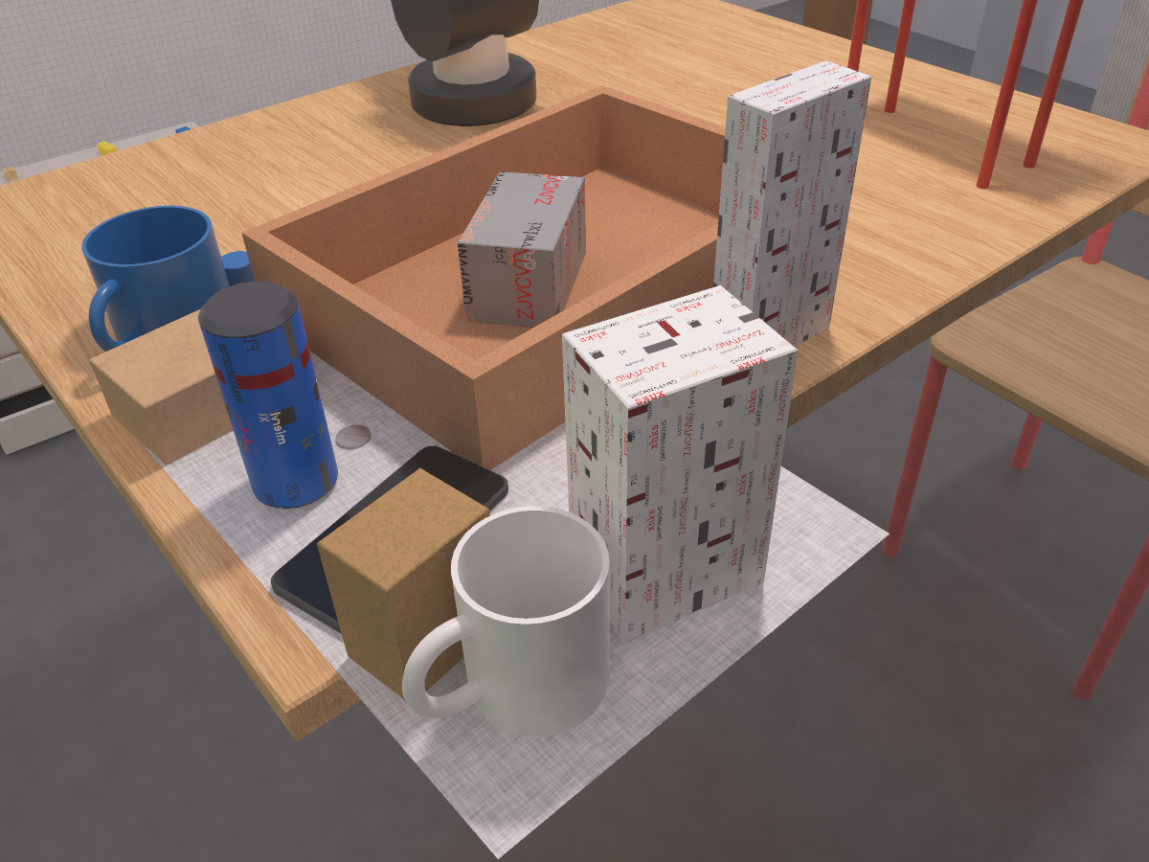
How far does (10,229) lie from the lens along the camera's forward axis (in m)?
0.90

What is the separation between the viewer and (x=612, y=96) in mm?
906

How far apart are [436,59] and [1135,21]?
2.60 metres

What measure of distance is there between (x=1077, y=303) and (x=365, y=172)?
3.823 feet

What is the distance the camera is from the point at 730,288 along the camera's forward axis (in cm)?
67.8

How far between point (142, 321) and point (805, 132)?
0.48m

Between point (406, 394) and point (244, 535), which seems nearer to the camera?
point (244, 535)

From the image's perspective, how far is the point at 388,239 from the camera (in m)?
0.81

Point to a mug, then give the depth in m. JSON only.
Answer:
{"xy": [518, 654], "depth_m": 0.443}

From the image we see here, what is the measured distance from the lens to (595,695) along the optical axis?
0.48m

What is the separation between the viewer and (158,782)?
1474mm

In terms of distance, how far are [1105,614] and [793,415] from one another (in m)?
1.27

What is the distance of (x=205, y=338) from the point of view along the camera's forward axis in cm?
53.6

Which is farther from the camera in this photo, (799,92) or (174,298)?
(174,298)

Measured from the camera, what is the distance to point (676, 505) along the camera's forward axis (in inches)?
18.77

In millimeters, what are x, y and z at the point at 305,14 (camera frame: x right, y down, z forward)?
(-823, -1275, 3044)

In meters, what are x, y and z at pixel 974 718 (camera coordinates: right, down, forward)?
(0.613, 0.441, 1.524)

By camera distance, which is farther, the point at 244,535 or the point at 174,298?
the point at 174,298
